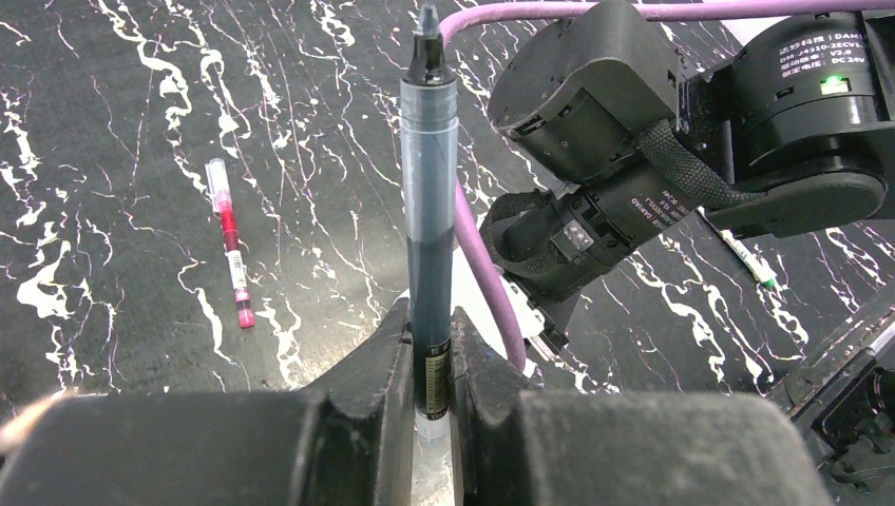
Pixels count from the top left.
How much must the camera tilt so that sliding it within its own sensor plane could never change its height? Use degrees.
28
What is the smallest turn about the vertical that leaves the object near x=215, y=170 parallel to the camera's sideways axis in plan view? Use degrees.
71
